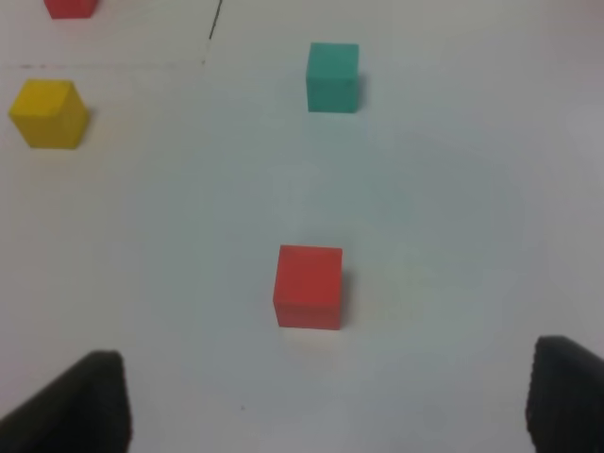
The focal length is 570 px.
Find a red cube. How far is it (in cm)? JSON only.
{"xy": [309, 285], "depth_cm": 35.4}
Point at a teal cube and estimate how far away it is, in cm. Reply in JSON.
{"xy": [333, 77], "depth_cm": 45.8}
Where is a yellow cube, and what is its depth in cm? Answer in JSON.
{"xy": [46, 113], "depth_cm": 44.8}
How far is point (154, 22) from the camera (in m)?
0.578
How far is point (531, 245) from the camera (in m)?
0.409
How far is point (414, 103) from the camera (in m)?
0.496
